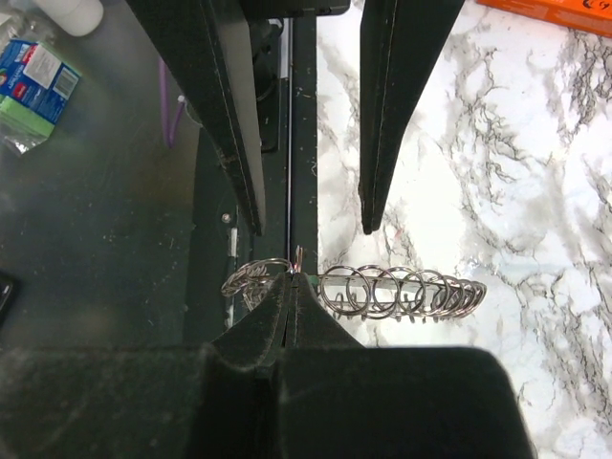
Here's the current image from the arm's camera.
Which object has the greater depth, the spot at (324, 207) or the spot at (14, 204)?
the spot at (14, 204)
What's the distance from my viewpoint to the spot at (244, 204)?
12.4 centimetres
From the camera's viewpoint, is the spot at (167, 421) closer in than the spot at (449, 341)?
yes
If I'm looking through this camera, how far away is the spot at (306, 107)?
48.8 centimetres
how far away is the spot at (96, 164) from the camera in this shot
54.4 centimetres
